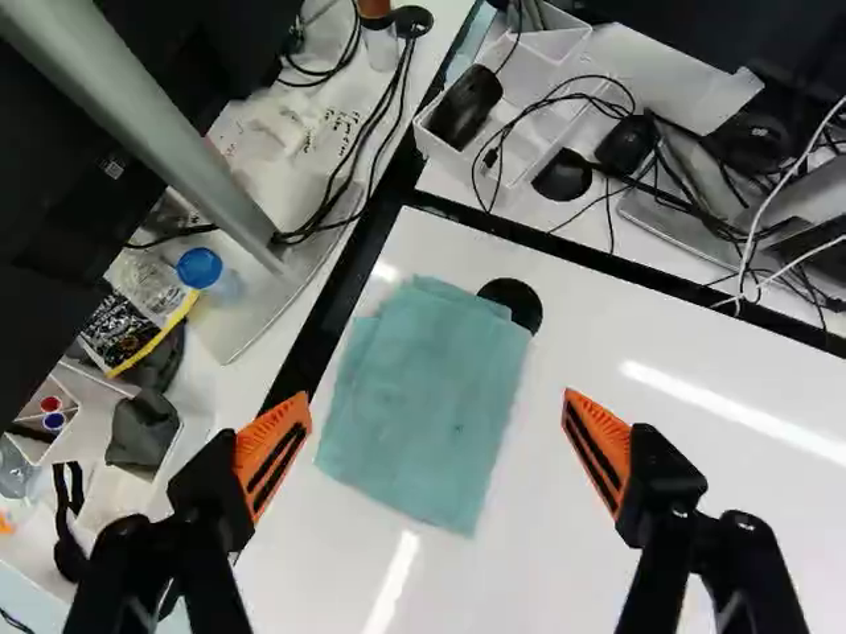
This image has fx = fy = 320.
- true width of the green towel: 7.8 in
